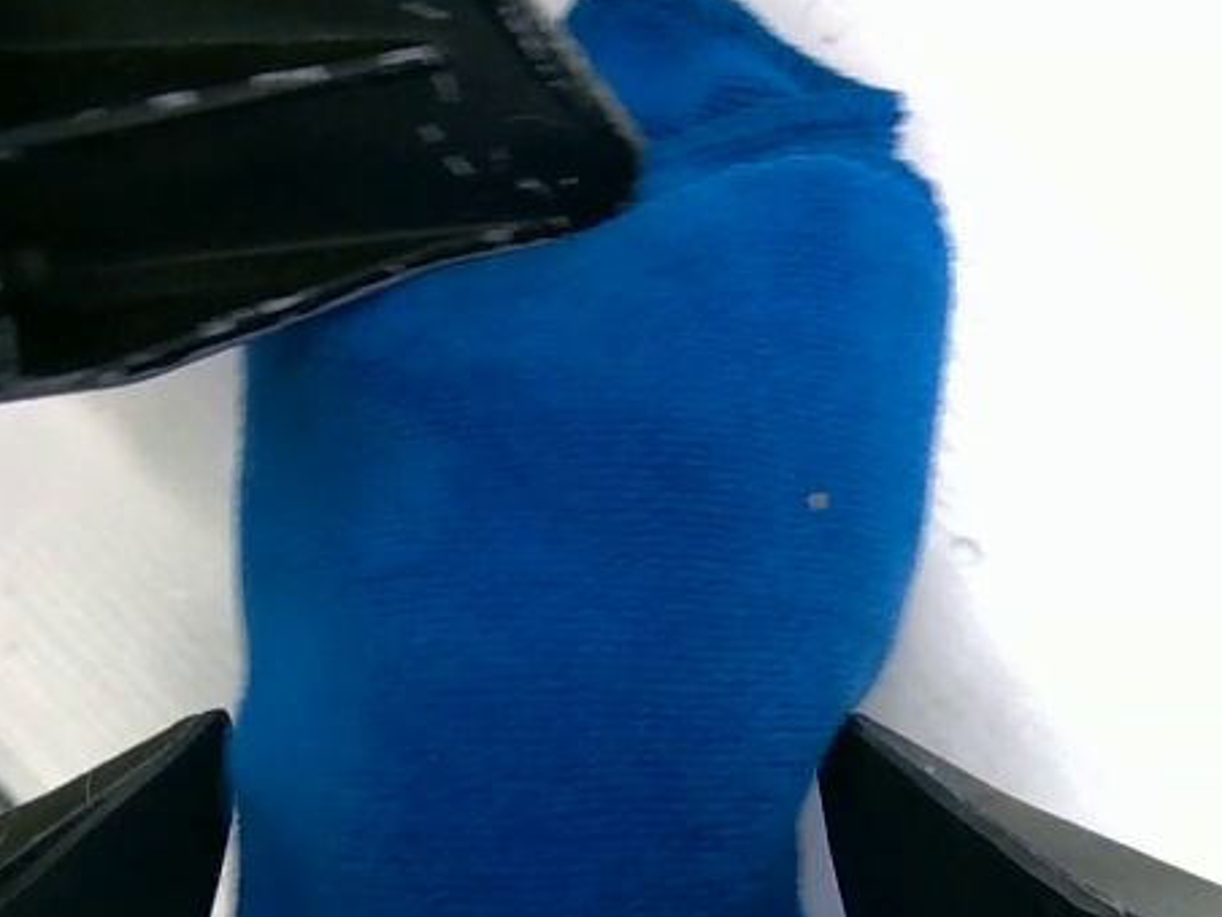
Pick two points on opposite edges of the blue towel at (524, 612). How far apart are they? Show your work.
True span ≈ 8.0 cm
Endpoints: (246, 594), (891, 636)
Span in pixels = sqrt((891 - 246)^2 + (636 - 594)^2) = 646 px
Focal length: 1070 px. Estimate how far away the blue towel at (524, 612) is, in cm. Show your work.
Depth = focal length * true span / span in pixels = 1070 * 8.0 / 646 = 13.3 cm
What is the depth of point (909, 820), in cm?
11.6
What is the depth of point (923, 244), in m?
0.137
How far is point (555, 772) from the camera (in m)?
0.117
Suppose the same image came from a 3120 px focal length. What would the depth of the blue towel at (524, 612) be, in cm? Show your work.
Depth = focal length * true span / span in pixels = 3120 * 8.0 / 646 = 38.6 cm
